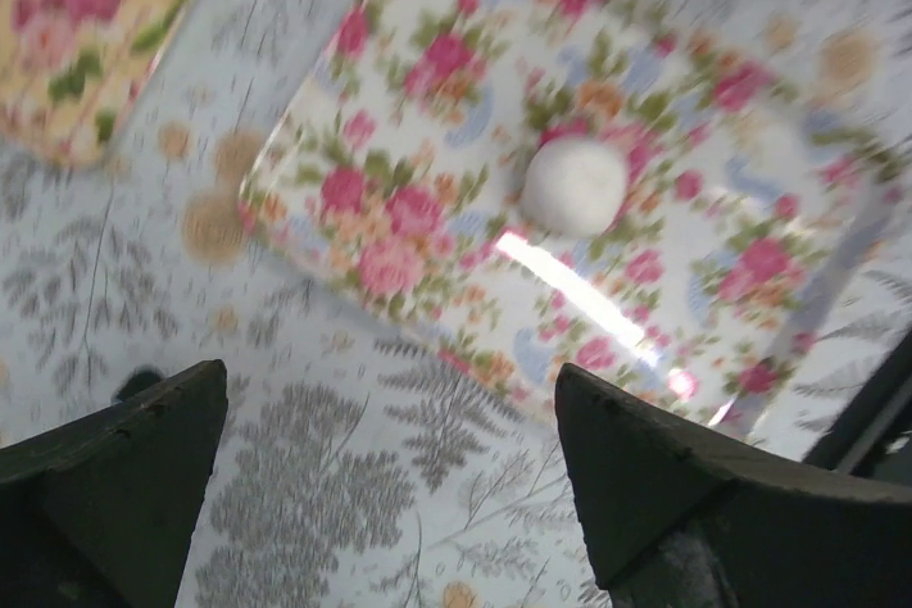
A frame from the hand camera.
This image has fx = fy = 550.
(1) Scanning the camera image from right to left, does the dough show up earlier than the gripper?
Solution: Yes
(2) Sorting the image centre and the floral tray seen at (680, 303) by x ascending, which comes first, the centre or the object?
Solution: The centre
